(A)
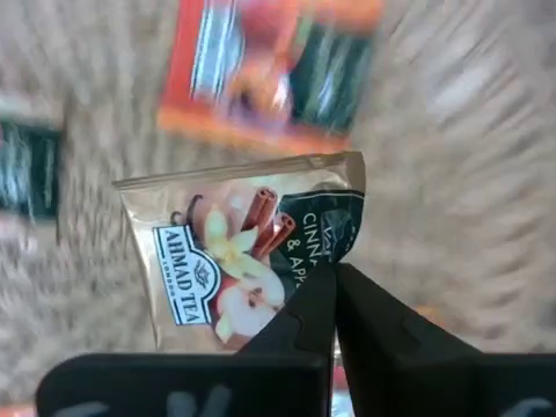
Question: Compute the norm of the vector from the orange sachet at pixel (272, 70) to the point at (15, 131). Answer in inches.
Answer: 4.3 inches

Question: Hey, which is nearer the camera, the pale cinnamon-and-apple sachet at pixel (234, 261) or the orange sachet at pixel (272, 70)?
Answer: The pale cinnamon-and-apple sachet

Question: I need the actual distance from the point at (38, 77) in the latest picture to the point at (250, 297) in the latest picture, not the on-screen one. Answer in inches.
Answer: 5.0 inches

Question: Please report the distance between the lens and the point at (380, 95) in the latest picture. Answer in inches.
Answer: 5.9 inches

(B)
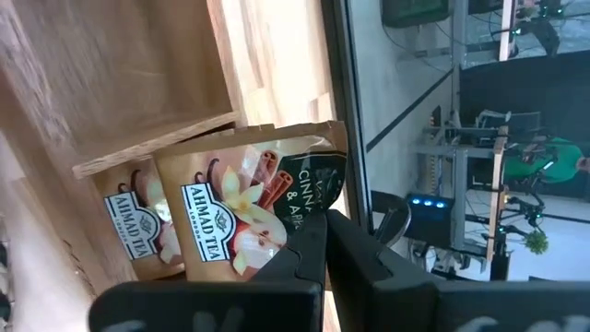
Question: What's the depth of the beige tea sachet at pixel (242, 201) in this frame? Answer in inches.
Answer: 4.4 inches

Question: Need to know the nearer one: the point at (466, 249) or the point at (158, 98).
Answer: The point at (158, 98)

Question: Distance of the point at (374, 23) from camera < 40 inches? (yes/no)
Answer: No

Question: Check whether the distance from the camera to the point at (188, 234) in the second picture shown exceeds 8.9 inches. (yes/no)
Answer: No

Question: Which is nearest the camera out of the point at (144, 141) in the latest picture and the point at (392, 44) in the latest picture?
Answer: The point at (144, 141) in the latest picture

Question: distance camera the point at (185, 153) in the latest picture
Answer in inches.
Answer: 4.3 inches

